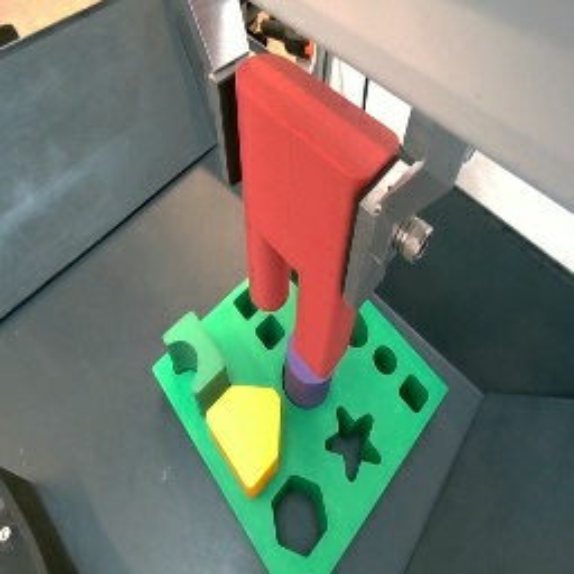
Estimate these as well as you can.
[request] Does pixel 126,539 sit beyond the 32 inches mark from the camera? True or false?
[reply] false
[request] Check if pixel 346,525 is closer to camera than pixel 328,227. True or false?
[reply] false
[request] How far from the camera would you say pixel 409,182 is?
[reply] That's 3.9 inches.
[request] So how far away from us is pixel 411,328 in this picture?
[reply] 18.4 inches, roughly.
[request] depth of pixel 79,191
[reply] It's about 19.2 inches away.
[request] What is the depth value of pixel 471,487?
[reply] It's about 14.1 inches away.
